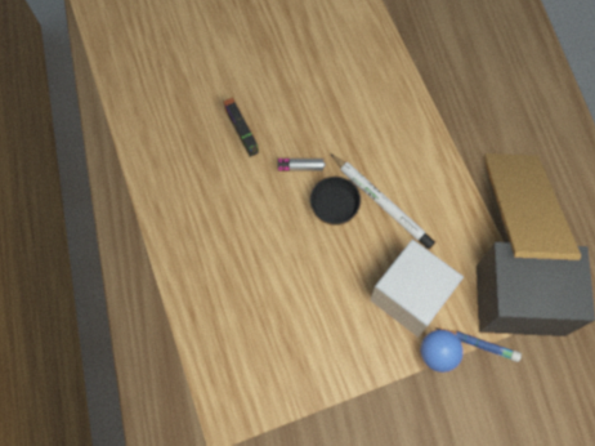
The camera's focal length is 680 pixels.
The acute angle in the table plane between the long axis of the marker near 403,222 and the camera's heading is 42 degrees.
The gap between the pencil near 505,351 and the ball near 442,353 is 5 millimetres.
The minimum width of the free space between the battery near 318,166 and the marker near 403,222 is 9 millimetres.
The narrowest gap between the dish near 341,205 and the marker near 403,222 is 7 millimetres.
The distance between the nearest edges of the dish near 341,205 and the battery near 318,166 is 14 millimetres.
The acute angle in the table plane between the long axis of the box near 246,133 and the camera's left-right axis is 63 degrees.
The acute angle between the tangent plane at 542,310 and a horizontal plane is 0 degrees.
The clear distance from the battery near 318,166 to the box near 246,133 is 23 millimetres.
